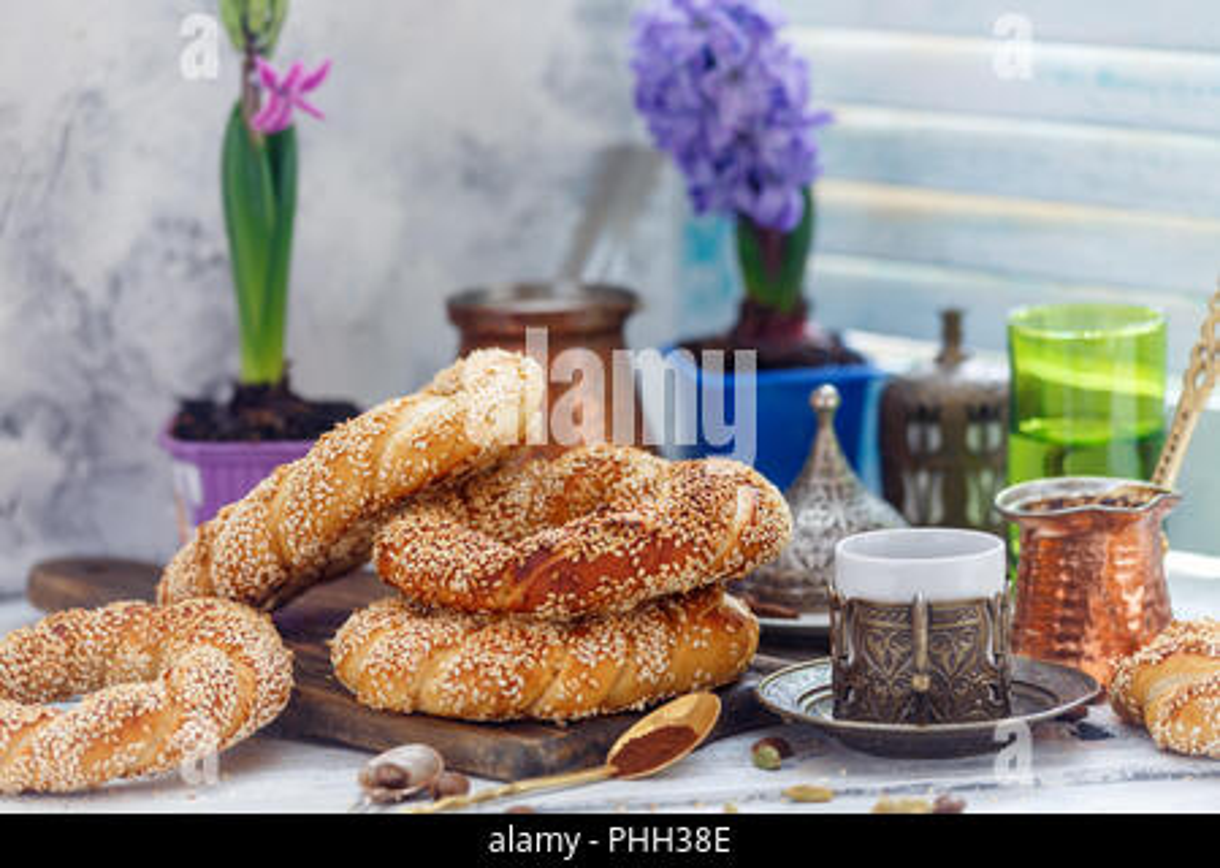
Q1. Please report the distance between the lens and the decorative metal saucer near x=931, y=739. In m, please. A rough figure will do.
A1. 0.96

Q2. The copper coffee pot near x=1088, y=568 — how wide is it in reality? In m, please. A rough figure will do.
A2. 0.07

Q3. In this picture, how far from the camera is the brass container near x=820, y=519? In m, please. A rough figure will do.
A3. 1.13

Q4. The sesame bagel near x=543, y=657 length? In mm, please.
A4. 146

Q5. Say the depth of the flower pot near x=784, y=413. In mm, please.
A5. 1274

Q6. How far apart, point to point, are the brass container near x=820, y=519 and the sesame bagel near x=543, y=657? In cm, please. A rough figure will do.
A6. 19

